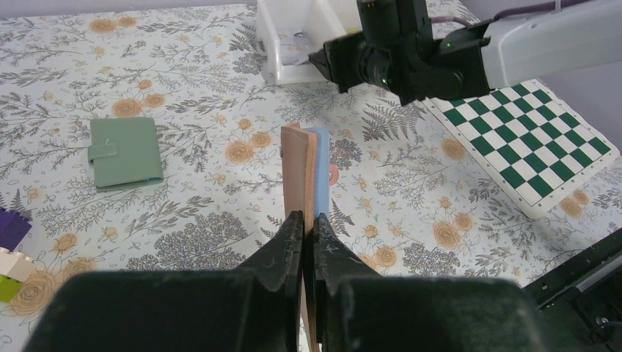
Of the spot at (x=81, y=254) and the spot at (x=507, y=204), which one is farther from the camera?
(A) the spot at (x=81, y=254)
(B) the spot at (x=507, y=204)
B
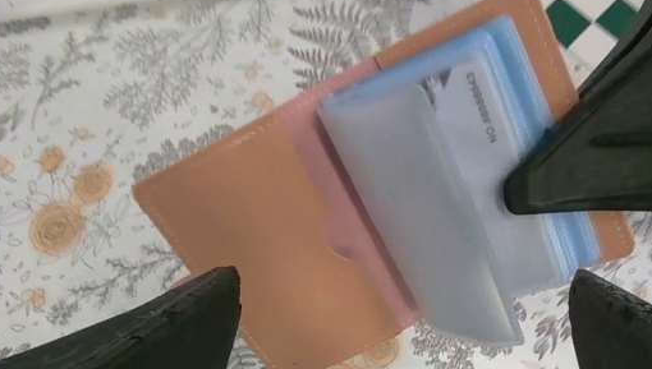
Of the spot at (x=285, y=210) and the spot at (x=366, y=30), which one is farther from the camera?
(A) the spot at (x=285, y=210)
(B) the spot at (x=366, y=30)
B
